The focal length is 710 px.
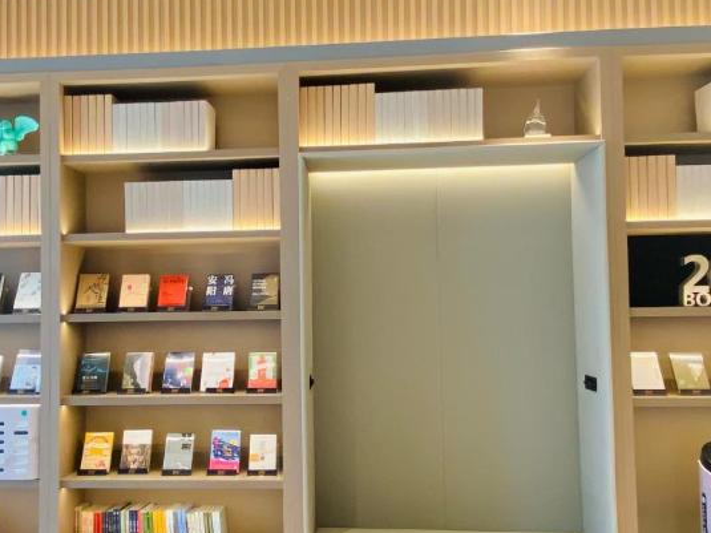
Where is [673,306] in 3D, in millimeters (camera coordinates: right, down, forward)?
(1525, 198, 3597)

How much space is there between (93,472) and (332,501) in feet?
4.16

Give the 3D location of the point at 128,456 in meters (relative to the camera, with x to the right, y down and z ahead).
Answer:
(-1.17, 0.98, 3.51)

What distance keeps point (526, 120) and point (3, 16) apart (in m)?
2.87

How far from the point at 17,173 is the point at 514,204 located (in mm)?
2738

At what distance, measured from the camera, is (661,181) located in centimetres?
355

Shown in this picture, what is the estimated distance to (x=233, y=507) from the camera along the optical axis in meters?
3.69

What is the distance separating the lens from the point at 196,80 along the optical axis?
3.51 metres

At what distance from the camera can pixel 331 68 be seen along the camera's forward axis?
3.47 metres

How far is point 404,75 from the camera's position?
11.9 feet

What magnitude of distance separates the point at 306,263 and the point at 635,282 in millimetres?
1630

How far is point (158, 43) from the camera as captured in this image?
3.72 metres

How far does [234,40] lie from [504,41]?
1385 millimetres

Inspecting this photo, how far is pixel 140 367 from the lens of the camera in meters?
3.53

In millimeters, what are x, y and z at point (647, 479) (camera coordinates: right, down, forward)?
(1461, 1079, 3709)

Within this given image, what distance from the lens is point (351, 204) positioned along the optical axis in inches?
152

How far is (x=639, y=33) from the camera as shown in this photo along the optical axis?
12.0ft

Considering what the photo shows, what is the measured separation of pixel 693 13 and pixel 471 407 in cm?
227
